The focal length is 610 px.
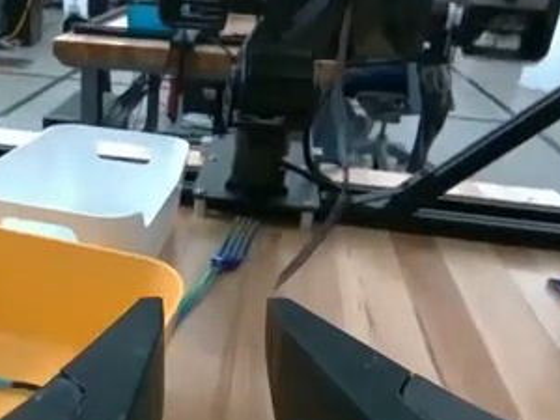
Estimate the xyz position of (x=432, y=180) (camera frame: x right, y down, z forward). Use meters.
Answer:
(0.146, -0.029, 0.636)

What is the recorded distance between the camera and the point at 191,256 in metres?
0.526

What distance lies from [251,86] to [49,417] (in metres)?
0.528

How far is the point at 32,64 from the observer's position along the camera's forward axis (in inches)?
189.50

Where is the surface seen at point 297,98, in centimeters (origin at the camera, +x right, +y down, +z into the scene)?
(1.4, -10.4, 57.8)

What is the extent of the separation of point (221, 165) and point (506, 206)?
302mm

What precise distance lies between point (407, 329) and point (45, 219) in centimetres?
27.8

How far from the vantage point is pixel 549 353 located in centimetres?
47.2

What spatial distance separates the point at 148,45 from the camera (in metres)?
1.589

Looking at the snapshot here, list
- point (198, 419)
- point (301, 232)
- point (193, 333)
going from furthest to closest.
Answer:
1. point (301, 232)
2. point (193, 333)
3. point (198, 419)

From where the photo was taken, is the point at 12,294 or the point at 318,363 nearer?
the point at 318,363

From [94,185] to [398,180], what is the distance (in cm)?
35.6

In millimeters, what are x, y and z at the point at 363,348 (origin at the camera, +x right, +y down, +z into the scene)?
(11, 19, 87)

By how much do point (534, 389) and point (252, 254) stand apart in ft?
0.775

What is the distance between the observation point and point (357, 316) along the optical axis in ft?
1.576

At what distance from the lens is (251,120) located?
59.7 centimetres

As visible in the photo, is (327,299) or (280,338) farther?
(327,299)

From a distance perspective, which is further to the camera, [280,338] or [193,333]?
[193,333]

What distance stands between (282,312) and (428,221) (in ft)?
1.815

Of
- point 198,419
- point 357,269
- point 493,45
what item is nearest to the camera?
point 493,45

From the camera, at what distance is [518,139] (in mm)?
614

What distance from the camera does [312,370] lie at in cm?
8.3

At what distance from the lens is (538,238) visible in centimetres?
64.2
